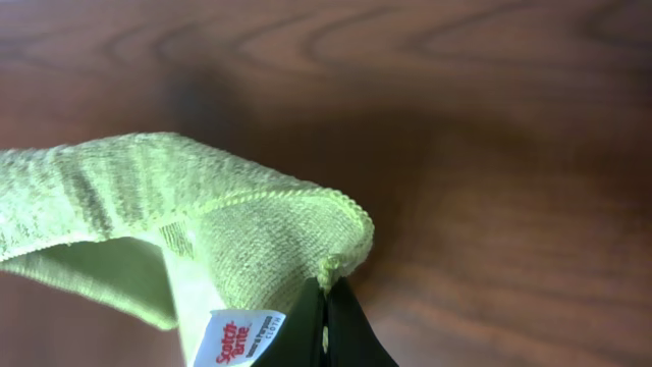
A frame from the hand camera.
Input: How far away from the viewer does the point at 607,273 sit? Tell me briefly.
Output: Roughly 21.5 centimetres from the viewpoint.
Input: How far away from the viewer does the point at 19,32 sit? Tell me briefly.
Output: Roughly 50.8 centimetres from the viewpoint.
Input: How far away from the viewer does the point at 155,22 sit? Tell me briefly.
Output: Roughly 41.7 centimetres from the viewpoint.
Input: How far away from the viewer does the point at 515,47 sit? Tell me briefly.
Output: Roughly 27.0 centimetres from the viewpoint.
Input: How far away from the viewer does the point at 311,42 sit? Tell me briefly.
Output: Roughly 33.4 centimetres from the viewpoint.
